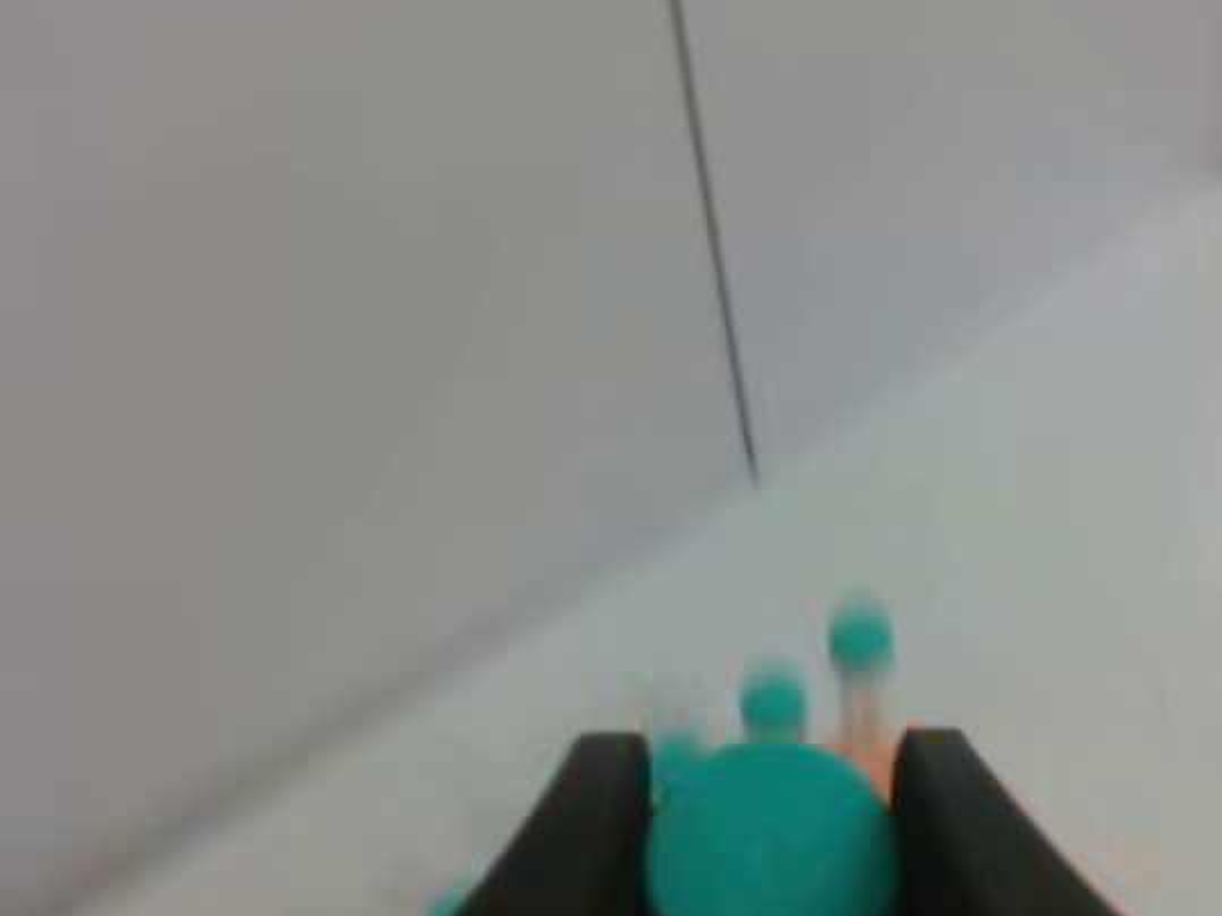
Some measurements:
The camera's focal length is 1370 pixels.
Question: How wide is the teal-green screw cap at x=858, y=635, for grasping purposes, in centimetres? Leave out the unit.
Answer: 2.8

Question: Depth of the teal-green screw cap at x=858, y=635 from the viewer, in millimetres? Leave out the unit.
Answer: 616

